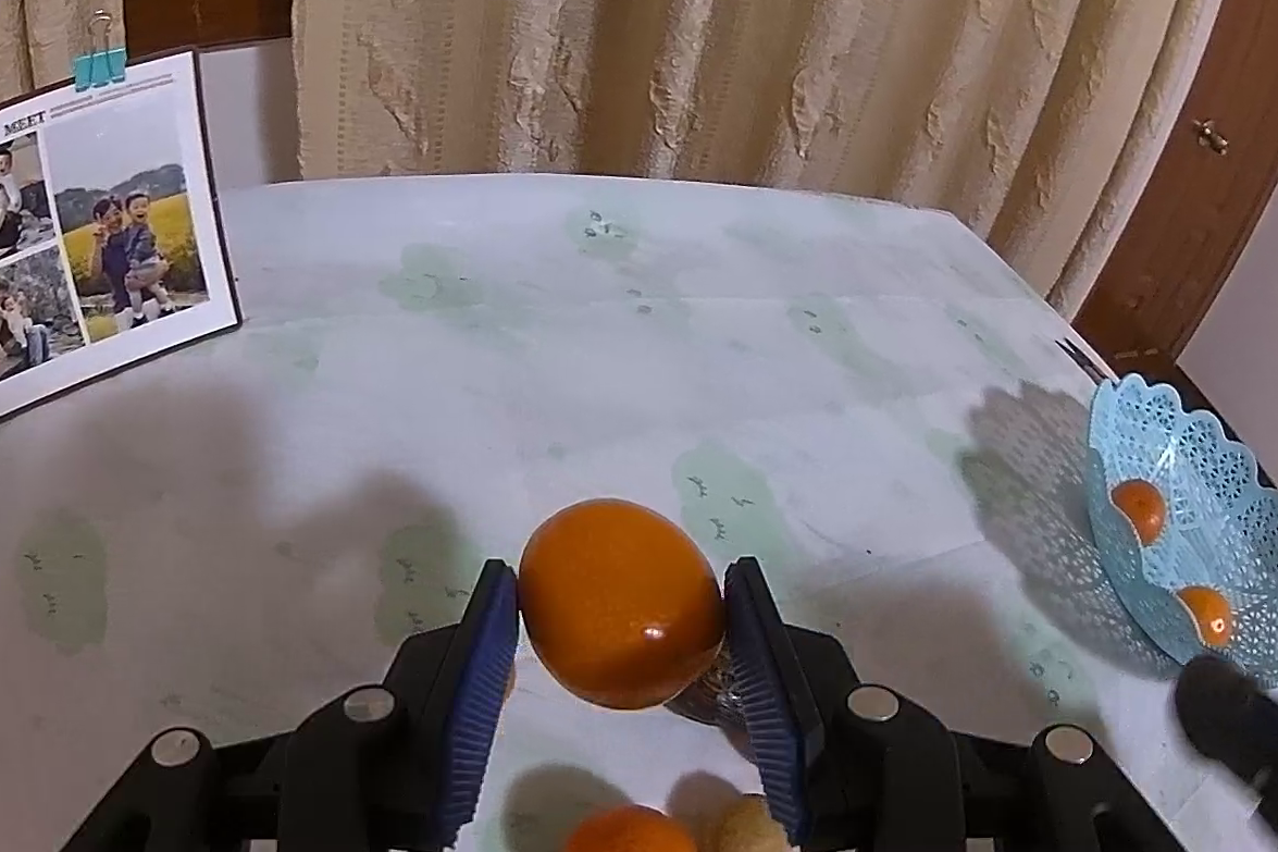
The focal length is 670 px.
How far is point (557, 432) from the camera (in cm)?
28.9
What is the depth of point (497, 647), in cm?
9.7
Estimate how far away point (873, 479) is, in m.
0.302
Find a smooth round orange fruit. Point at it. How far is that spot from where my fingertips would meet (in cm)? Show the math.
Where the fingertips would meet: at (619, 580), depth ≈ 13.1 cm
Smooth round orange fruit: at (620, 600), depth ≈ 10.8 cm
Ahead = object depth − fingertip depth = 10.8 − 13.1 = -2.3 cm
Right of the fingertips ≈ 0.0 cm
Down from the fingertips ≈ -0.3 cm
Straight-line distance = √(ahead² + right² + down²) = √((-2.3)² + 0.0² + (-0.3)²) = 2.3 cm
